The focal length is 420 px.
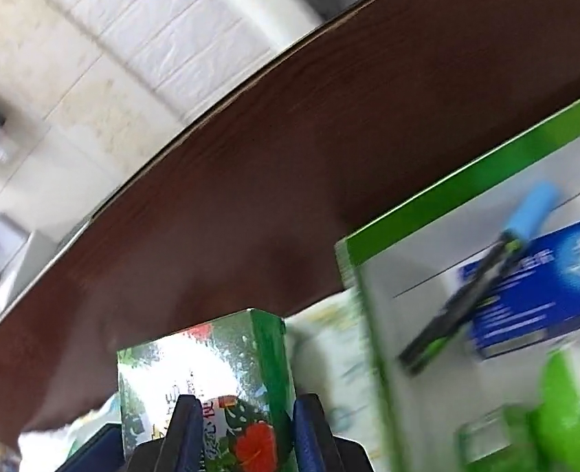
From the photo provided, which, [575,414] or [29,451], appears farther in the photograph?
[29,451]

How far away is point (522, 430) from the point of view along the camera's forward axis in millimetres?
149

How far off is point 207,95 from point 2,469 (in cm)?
228.5

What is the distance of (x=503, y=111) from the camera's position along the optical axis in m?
0.215

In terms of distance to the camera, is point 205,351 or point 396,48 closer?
point 205,351

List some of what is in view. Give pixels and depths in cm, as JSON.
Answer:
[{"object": "green-rimmed white tray", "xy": [433, 452], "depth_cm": 19.7}]

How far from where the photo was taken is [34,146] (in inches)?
28.53

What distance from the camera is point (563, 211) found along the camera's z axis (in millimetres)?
231

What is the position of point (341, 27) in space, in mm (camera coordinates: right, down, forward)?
(26, -100, 186)

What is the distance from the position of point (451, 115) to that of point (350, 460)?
0.191m

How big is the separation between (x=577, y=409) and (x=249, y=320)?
0.436 feet

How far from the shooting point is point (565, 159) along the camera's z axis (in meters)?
0.221

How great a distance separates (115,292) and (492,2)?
30.2 centimetres

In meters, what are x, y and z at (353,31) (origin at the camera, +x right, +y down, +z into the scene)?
(0.032, -0.099, 0.187)

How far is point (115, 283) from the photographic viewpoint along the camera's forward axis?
278mm

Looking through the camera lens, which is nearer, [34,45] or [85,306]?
[85,306]

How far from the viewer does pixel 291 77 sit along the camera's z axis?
0.200m

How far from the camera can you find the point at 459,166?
23.8 cm
